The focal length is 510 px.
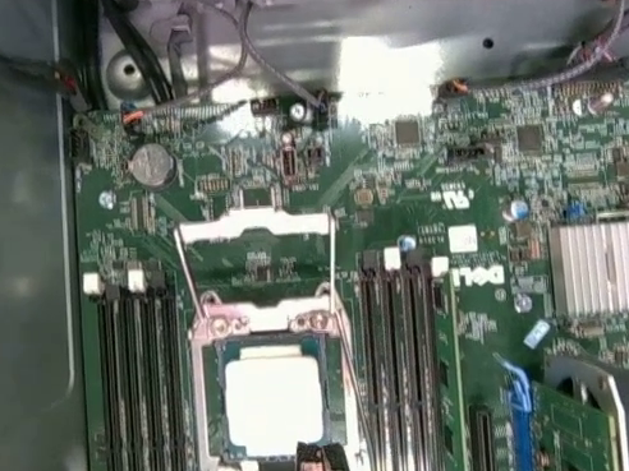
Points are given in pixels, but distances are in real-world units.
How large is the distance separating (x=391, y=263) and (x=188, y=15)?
0.537ft

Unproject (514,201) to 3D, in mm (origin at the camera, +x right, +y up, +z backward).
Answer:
(93, 16, -240)

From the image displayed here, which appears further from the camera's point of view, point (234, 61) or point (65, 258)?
point (234, 61)

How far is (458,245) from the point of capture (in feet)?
0.80

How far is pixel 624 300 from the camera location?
9.21 inches

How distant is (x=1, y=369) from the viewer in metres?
0.17

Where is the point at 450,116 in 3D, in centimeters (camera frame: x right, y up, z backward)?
(6.5, 5.7, -24.8)

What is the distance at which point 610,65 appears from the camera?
24.7cm

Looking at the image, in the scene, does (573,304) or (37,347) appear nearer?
(37,347)

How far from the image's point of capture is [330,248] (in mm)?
242

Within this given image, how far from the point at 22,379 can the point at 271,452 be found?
0.11 m

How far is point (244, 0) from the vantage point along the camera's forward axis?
0.26 meters

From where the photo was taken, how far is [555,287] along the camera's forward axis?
241mm

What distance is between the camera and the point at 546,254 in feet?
0.81

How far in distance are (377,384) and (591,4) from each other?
22.0 cm

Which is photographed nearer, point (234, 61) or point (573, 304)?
point (573, 304)

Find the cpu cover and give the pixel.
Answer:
(255, 226)

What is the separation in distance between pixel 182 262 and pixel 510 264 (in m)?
0.15
